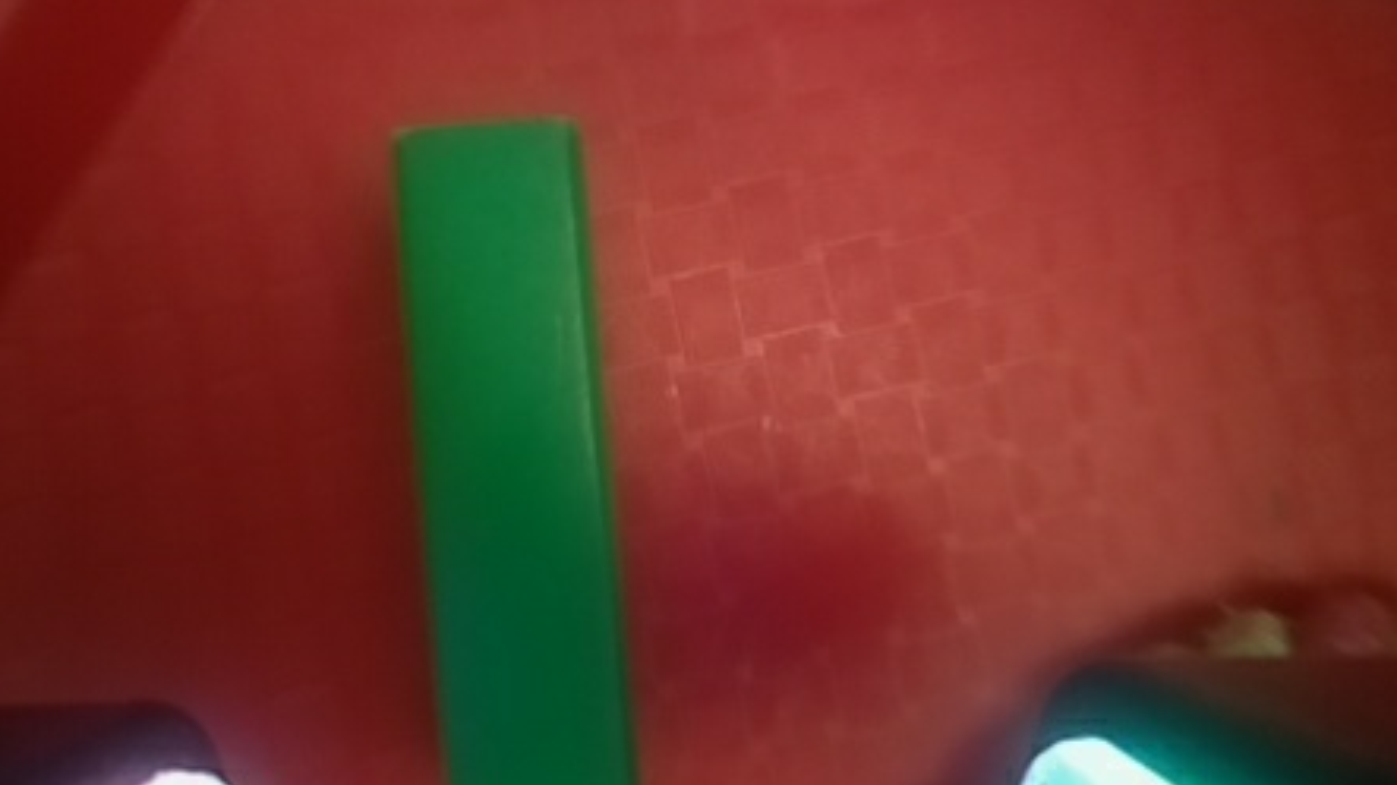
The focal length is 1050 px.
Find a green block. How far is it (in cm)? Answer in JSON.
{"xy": [515, 512], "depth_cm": 7.8}
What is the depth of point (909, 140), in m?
0.109
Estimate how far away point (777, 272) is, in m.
0.108
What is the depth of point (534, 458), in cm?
7.8
